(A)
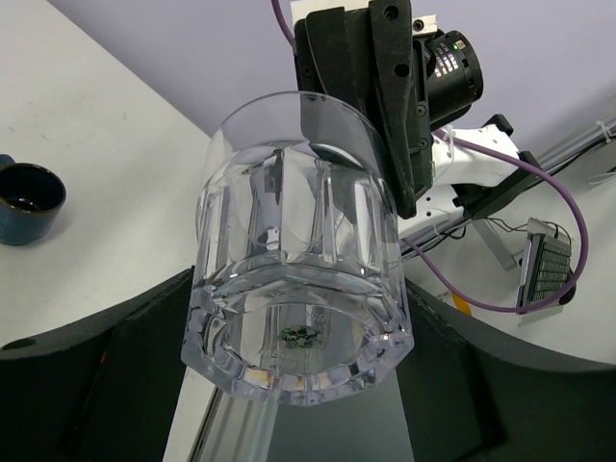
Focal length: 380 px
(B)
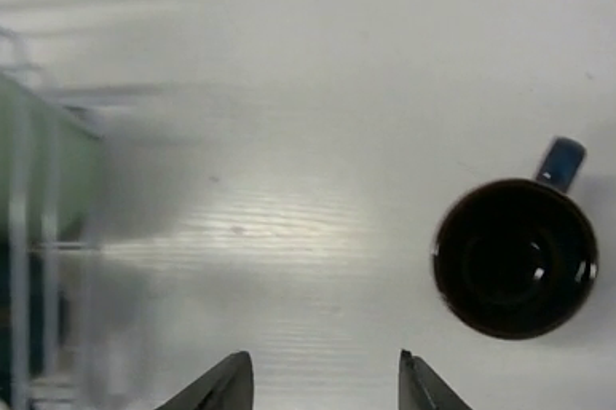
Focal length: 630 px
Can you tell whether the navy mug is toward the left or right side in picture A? Left.
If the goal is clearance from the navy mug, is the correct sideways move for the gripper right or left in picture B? Left.
